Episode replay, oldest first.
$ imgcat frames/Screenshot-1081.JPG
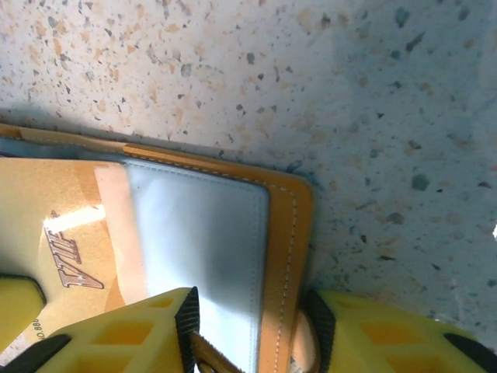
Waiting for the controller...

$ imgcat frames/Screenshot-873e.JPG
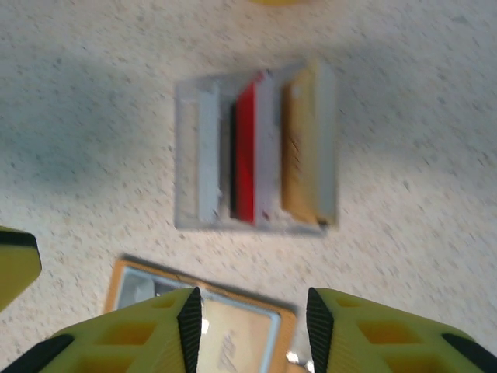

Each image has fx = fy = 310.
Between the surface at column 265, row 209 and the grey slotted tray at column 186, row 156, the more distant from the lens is the grey slotted tray at column 186, row 156.
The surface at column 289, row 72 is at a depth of 243 mm.
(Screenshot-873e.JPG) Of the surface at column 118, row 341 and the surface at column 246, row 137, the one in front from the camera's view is the surface at column 118, row 341.
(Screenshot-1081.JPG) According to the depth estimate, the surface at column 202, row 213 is 88 mm from the camera.
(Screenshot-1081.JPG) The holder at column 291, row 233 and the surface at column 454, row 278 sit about 40 mm from each other.
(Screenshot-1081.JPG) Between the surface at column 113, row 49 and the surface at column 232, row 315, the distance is 88 mm.
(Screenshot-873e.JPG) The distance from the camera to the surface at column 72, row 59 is 273 mm.
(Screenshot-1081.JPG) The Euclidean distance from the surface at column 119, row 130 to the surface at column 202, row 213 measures 37 mm.
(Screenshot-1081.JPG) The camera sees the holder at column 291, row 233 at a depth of 81 mm.
